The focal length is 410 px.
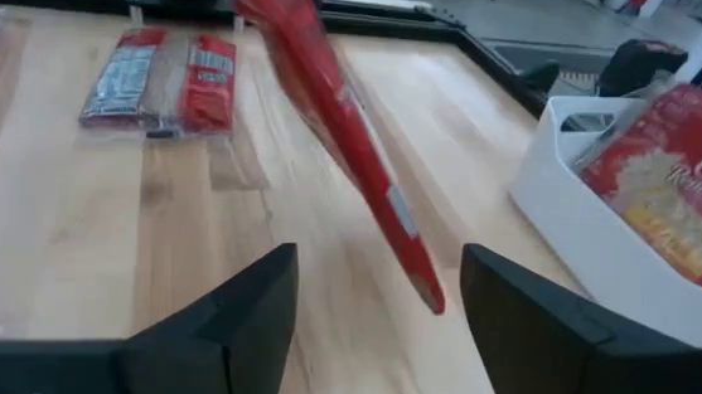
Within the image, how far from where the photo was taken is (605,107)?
0.326 m

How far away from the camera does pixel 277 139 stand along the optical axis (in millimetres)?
324

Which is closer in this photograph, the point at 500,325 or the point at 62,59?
the point at 500,325

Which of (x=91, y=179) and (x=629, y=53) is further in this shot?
(x=629, y=53)

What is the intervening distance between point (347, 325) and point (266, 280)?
0.477 ft

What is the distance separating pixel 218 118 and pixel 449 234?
0.632ft

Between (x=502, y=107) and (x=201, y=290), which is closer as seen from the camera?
(x=201, y=290)

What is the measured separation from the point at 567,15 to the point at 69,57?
16.529 ft

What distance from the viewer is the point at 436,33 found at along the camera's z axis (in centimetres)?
56.6

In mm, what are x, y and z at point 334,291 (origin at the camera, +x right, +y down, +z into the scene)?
(-9, 53, 231)

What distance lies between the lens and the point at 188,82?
0.330 m

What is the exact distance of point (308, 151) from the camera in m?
0.322

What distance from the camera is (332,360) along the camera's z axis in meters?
0.200

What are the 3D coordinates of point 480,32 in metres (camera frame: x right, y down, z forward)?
(1.047, -1.335, 3.291)

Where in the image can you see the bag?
(338, 113)

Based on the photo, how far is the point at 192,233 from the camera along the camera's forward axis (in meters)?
0.238

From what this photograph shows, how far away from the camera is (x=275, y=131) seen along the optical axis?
332 mm

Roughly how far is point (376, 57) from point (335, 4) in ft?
0.388
